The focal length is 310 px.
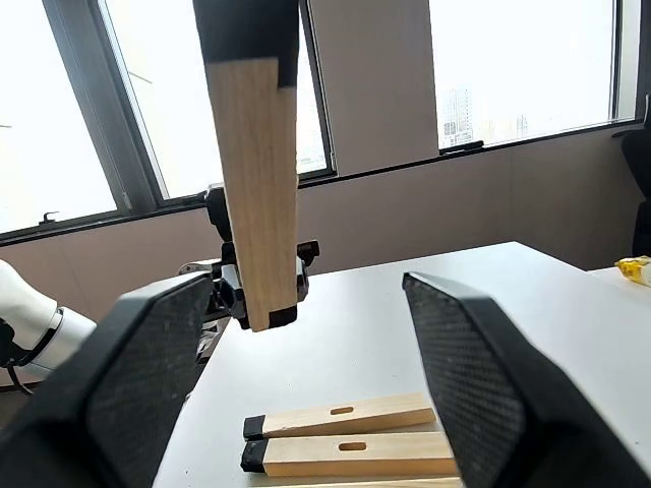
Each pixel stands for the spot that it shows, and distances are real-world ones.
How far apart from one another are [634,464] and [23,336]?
0.446m

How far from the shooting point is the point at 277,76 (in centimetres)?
11.8

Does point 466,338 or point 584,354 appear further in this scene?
point 584,354

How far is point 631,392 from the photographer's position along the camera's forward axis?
0.355 meters

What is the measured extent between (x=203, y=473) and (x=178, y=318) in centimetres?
39.1

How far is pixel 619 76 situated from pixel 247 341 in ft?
6.511

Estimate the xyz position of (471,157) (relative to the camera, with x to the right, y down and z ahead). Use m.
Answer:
(0.678, -0.459, 1.341)

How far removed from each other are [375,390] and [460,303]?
409 mm

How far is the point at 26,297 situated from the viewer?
0.323m

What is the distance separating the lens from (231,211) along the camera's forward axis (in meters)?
0.146

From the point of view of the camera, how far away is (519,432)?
5.3cm

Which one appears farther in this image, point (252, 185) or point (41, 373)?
point (41, 373)

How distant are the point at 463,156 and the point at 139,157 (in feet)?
4.967

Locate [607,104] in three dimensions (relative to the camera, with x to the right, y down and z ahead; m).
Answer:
(1.376, -0.746, 1.433)

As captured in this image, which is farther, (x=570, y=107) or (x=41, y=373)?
(x=570, y=107)

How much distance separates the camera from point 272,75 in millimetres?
118

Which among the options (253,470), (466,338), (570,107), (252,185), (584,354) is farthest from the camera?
(570,107)

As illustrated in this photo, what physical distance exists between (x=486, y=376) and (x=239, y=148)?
118 millimetres

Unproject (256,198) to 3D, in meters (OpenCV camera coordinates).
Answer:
(-0.027, -0.030, 0.144)

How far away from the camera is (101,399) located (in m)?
0.057

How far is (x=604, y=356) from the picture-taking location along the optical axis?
414mm

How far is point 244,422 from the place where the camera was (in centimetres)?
41.5

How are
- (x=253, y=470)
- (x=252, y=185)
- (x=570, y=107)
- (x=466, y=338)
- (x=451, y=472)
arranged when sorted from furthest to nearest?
(x=570, y=107) > (x=253, y=470) > (x=451, y=472) > (x=252, y=185) > (x=466, y=338)
